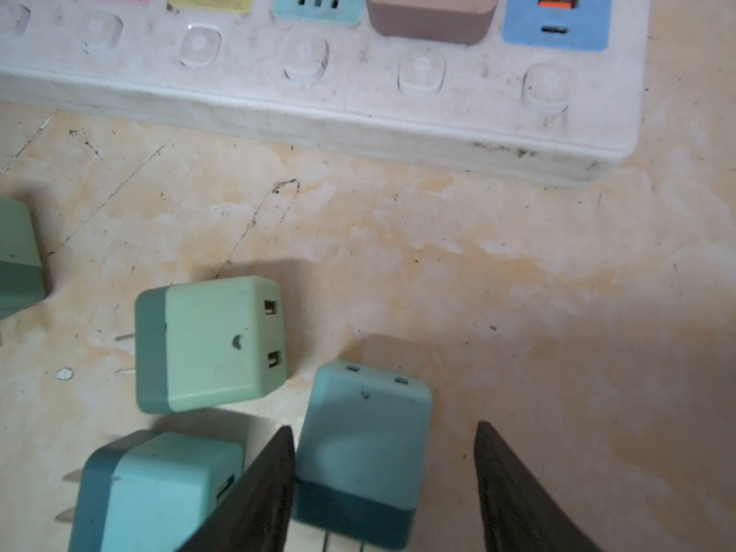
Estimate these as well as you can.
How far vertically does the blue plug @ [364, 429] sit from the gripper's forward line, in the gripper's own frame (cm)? 0.2 cm up
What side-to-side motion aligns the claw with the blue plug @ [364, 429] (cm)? 0.4 cm left
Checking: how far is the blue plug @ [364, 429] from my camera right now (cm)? 9.6 cm
